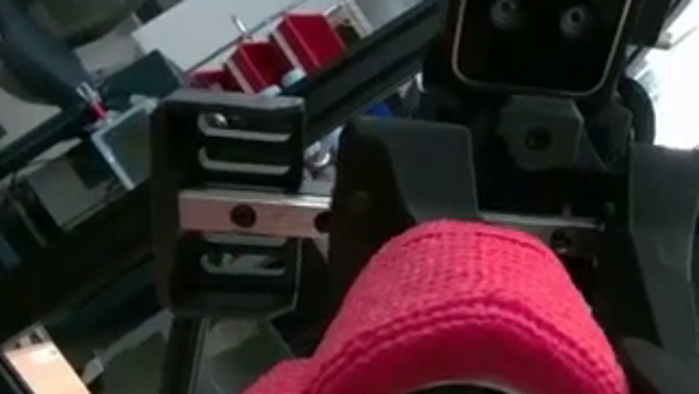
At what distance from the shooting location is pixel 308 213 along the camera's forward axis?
0.586 feet

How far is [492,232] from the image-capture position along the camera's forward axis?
107 mm

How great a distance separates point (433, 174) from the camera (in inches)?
5.99

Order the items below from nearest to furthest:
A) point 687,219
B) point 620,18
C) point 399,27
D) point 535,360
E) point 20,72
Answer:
point 535,360 < point 687,219 < point 620,18 < point 399,27 < point 20,72

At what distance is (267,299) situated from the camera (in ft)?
0.629

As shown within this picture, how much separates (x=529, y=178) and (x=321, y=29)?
4252 mm

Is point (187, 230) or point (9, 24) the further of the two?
point (9, 24)

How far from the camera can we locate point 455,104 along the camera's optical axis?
0.189 m

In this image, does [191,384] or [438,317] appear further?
[191,384]

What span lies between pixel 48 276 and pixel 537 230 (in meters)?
0.421

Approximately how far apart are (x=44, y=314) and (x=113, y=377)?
2132 mm

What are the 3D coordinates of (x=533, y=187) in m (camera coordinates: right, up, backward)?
(0.048, 0.003, -0.179)

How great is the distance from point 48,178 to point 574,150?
2515 mm

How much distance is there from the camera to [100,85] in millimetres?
2387

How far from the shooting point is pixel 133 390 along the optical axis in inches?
100.47

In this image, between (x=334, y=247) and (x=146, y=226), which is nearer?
(x=334, y=247)

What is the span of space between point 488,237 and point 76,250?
451 millimetres

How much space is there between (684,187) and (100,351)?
2510mm

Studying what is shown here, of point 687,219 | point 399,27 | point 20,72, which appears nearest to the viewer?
point 687,219

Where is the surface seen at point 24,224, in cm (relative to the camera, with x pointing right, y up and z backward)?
(-103.5, -9.7, -251.9)

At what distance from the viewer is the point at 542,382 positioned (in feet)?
0.261

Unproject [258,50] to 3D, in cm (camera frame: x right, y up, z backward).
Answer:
(-49.0, 82.9, -424.1)

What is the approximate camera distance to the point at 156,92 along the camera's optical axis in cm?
239.4
